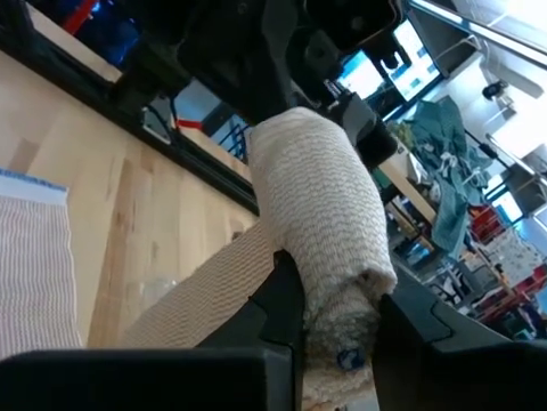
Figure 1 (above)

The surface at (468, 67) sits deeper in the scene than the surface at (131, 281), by 4346 mm.
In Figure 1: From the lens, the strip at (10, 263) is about 321 mm away.
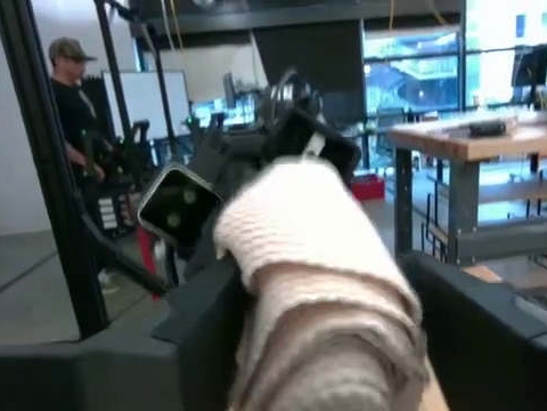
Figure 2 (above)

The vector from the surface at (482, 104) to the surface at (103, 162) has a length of 4441 mm.
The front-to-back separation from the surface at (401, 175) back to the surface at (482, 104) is 2874 mm.
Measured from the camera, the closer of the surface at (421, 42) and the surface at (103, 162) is the surface at (103, 162).
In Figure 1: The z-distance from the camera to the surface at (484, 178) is 1642 mm.
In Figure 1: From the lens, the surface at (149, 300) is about 405 mm away.
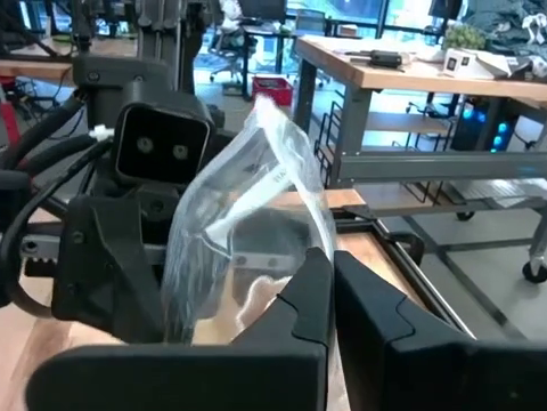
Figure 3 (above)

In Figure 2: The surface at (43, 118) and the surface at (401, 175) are 1447 mm apart.
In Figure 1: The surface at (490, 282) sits 4591 mm from the camera.
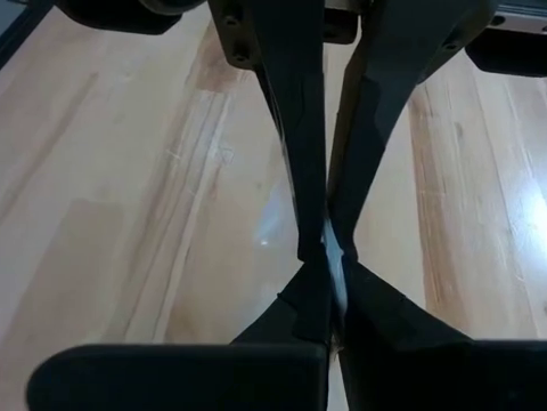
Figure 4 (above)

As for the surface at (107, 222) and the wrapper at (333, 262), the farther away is the surface at (107, 222).
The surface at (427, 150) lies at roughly 361 mm from the camera.
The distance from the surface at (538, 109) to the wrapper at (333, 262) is 466 mm.
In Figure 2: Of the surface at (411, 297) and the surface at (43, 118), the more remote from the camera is the surface at (43, 118).
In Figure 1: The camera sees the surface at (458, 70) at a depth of 4812 mm.
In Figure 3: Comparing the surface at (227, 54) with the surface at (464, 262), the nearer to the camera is the surface at (464, 262).
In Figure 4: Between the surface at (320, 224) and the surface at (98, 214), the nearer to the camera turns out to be the surface at (320, 224).
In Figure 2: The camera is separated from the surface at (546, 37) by 4300 mm.
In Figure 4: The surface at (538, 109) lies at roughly 419 mm from the camera.
